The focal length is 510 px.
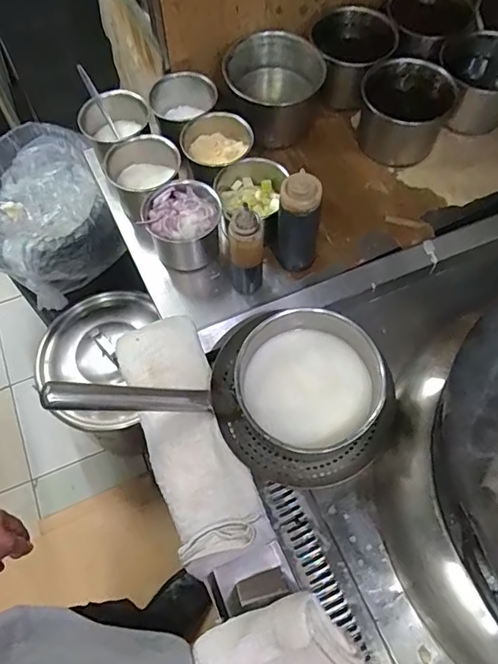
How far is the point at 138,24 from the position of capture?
91.1 cm

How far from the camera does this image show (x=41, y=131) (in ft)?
3.92

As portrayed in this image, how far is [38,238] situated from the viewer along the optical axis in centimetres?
109.7

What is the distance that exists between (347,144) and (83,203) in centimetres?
58.9

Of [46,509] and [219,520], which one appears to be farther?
[46,509]

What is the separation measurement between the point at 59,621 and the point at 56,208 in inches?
34.98

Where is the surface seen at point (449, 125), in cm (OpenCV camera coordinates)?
(35.7, -36.9, 90.3)

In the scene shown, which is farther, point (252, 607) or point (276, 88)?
point (276, 88)

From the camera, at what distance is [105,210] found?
1.12 meters

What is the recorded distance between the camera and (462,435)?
523 millimetres

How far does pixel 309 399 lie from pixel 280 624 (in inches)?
9.75

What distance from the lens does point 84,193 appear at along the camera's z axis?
45.28 inches

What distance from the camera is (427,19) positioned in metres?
0.96

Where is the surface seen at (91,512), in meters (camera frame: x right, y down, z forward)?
(-0.412, 0.472, 1.324)

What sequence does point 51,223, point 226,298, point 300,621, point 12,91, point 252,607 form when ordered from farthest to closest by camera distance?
1. point 12,91
2. point 51,223
3. point 226,298
4. point 252,607
5. point 300,621

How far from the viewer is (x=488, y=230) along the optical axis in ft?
2.66

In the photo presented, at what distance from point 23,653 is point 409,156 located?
2.794ft

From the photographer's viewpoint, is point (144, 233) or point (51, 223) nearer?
point (144, 233)

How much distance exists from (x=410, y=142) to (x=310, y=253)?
0.907 ft

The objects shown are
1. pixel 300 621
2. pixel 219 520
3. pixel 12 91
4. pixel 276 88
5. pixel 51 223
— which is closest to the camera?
pixel 300 621

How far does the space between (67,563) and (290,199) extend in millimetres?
1094

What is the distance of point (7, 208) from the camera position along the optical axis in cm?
114.4

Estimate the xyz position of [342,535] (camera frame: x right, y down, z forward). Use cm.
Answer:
(12.0, 26.3, 65.3)
